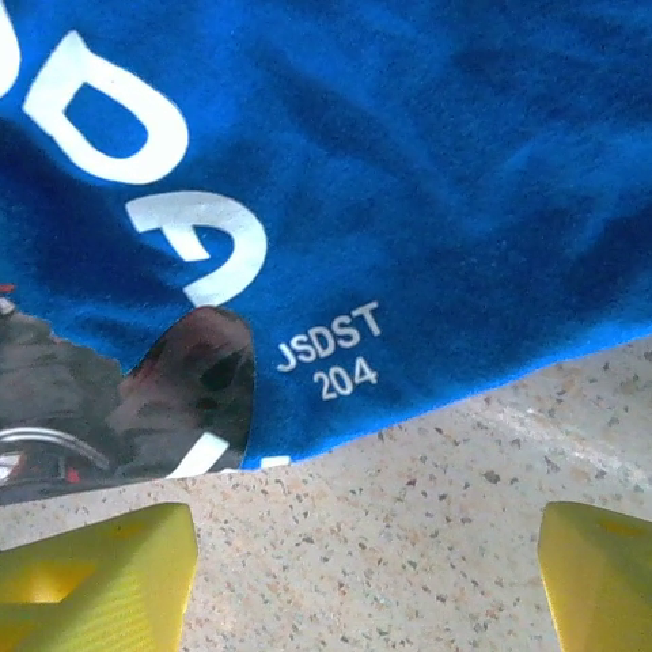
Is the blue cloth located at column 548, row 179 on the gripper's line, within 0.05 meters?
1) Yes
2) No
2) No
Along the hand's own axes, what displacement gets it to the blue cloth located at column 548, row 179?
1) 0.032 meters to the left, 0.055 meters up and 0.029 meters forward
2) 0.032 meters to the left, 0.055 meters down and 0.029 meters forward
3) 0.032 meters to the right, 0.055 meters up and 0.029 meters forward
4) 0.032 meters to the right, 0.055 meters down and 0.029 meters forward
3) 0.032 meters to the right, 0.055 meters up and 0.029 meters forward
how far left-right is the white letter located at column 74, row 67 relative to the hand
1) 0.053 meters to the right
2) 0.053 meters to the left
2) 0.053 meters to the left
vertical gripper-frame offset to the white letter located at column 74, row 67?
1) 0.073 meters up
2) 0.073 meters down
1) 0.073 meters up
